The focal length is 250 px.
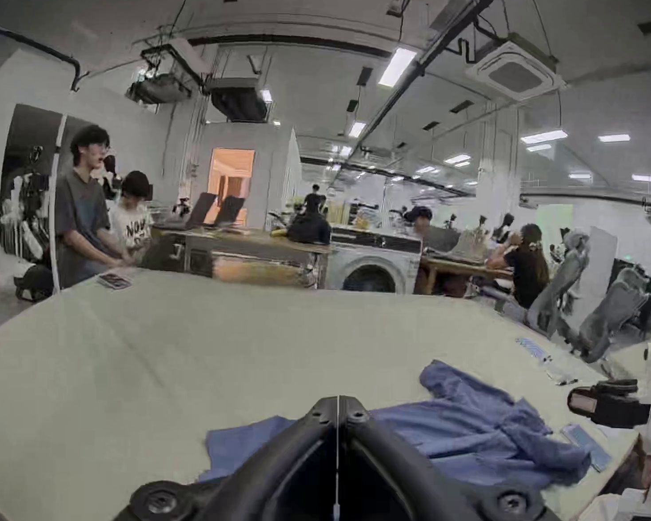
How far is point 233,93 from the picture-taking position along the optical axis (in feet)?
14.175

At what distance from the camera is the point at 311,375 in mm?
490

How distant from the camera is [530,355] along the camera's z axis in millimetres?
645

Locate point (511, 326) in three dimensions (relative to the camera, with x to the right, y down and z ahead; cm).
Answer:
(85.6, 28.4, 93.0)

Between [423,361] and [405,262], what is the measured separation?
100.5 cm

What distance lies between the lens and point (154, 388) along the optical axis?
35.1 centimetres

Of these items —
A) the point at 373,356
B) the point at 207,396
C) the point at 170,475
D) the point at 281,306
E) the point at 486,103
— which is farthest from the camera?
the point at 486,103

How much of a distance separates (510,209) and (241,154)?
7103mm

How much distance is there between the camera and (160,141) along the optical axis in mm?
4804

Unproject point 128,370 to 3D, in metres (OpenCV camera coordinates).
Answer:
(-0.397, 0.206, 0.370)

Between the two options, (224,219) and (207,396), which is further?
(224,219)

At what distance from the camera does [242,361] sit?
1.644 feet

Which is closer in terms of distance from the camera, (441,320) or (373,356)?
(373,356)

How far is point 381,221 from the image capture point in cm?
164.8

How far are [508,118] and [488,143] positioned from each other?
1.063 meters

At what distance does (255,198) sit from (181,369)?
616.1 centimetres

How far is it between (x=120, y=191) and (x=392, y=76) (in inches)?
161.72

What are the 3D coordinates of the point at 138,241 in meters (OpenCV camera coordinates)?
(-1.400, -0.180, 1.570)

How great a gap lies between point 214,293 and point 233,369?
1.663 ft

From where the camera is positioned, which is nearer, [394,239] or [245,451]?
[245,451]

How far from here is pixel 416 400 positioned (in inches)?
17.13

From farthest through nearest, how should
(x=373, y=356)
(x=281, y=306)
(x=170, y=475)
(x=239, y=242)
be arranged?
(x=239, y=242), (x=281, y=306), (x=373, y=356), (x=170, y=475)

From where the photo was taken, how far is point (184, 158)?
16.915ft
